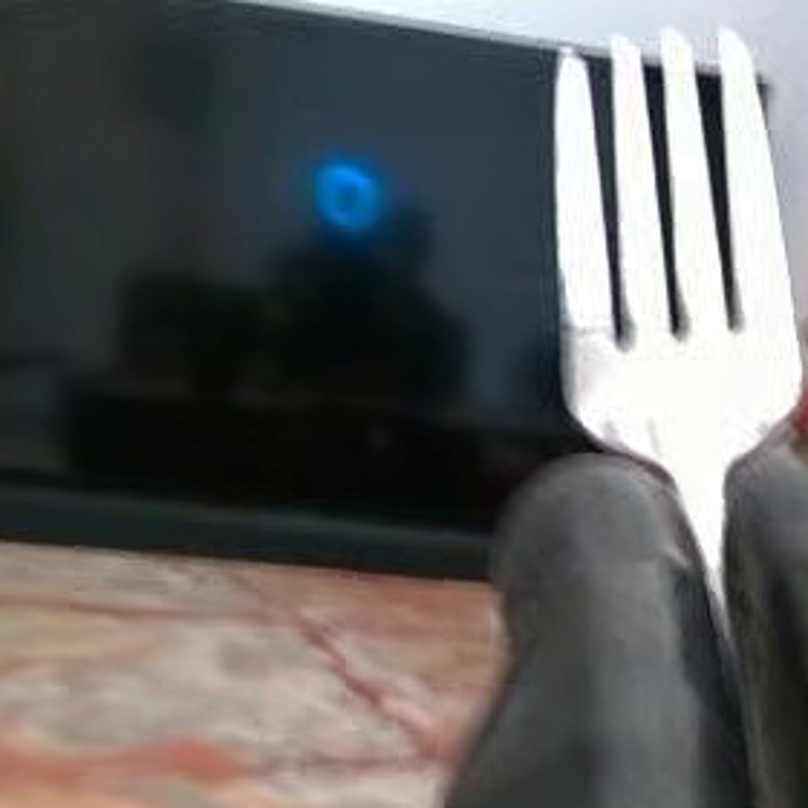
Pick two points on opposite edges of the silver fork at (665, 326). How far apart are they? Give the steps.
Actual span ~ 2.3 cm
Opposite edges: (564, 339), (791, 311)
Apparent span = sqrt((791 - 564)**2 + (339 - 311)**2) = 229 px
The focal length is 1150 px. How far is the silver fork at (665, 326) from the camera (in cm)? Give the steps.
Depth = focal length * actual span / apparent span = 1150 * 2.3 / 229 = 11.6 cm
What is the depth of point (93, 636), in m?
0.717
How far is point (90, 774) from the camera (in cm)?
52.3
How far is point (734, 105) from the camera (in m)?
0.131
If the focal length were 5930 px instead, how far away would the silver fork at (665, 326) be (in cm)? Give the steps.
Depth = focal length * actual span / apparent span = 5930 * 2.3 / 229 = 59.6 cm
